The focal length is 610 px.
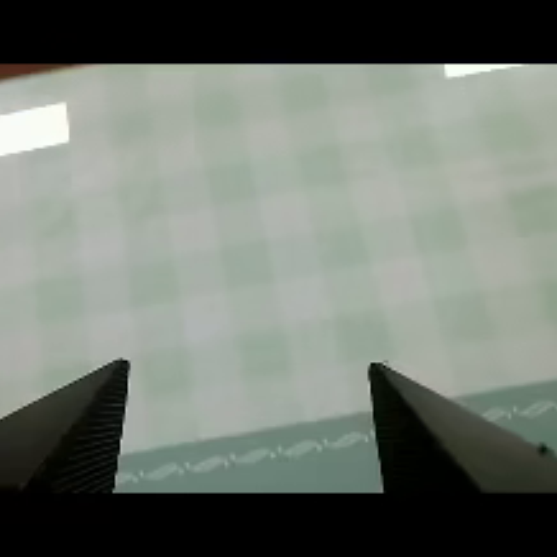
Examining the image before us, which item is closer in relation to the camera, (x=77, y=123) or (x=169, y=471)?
(x=169, y=471)

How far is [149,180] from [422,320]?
25.9 cm

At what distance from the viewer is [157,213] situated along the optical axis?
0.52 meters

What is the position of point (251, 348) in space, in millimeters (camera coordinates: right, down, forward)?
(-21, 55, 479)

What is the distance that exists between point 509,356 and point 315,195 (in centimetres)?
20.0

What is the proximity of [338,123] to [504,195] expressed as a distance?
0.501 feet

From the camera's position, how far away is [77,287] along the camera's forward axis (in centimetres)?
50.5

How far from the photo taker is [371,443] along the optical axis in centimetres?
45.1

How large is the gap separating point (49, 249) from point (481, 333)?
0.36 m

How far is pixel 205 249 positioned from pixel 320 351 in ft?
0.42

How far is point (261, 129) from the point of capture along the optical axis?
547mm

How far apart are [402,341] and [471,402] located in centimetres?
6.7

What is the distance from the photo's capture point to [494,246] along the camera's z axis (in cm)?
49.7

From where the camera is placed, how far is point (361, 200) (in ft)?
1.70

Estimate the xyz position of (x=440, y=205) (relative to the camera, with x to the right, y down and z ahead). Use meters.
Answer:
(0.134, -0.060, 0.512)

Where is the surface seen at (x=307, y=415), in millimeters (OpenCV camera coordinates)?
(22, 103, 460)

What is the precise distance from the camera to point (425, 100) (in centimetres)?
54.9

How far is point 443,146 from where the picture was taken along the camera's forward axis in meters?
0.53

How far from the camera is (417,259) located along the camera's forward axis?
0.50 meters
